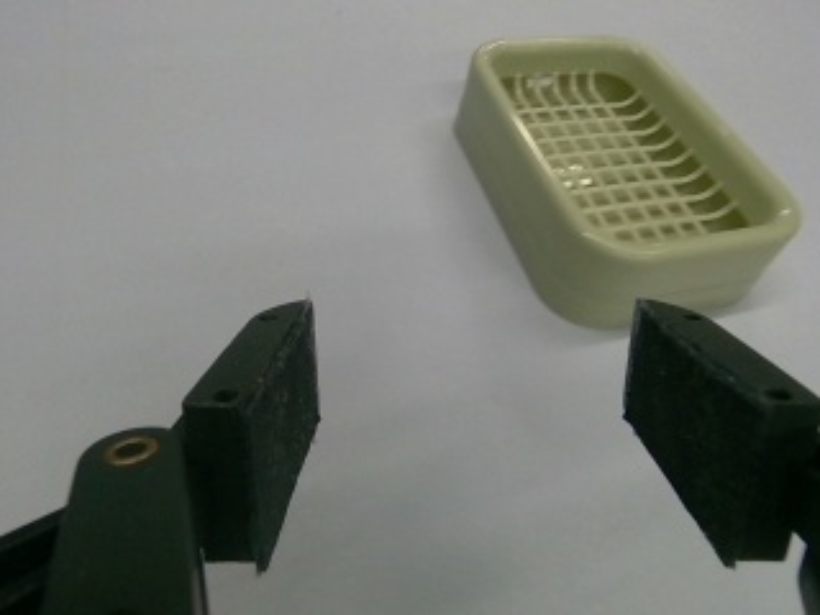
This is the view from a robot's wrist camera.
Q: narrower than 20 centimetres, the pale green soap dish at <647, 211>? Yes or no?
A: Yes.
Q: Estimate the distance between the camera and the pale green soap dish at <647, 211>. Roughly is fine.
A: 20 centimetres.
